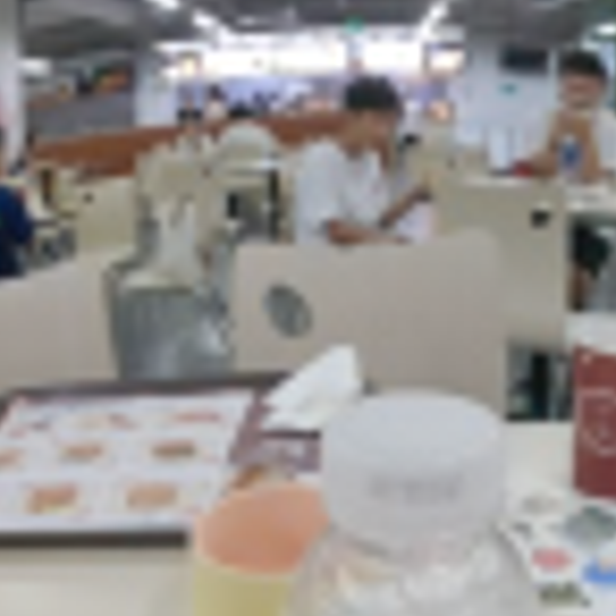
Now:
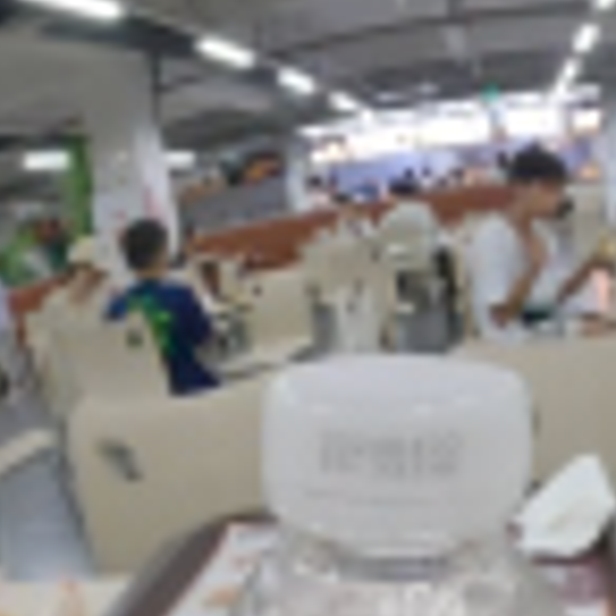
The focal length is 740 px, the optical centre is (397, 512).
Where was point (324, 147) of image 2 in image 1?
[179, 64]
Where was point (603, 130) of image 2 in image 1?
[460, 73]
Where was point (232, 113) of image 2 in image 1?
[93, 25]
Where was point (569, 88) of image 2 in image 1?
[433, 29]
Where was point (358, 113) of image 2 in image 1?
[216, 33]
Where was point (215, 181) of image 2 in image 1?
[67, 90]
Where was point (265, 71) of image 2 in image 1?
out of view
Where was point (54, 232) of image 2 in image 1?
out of view
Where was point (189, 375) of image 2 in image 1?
[4, 271]
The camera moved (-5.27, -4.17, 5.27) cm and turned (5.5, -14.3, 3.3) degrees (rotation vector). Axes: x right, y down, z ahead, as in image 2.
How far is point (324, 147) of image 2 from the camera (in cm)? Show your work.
Same point in image 1: (179, 64)
Lens distortion: too large to triangulate
Depth: about 736.0 cm
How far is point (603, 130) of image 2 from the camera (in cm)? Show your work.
Same point in image 1: (460, 73)
Lens distortion: too large to triangulate
Depth: about 696.2 cm
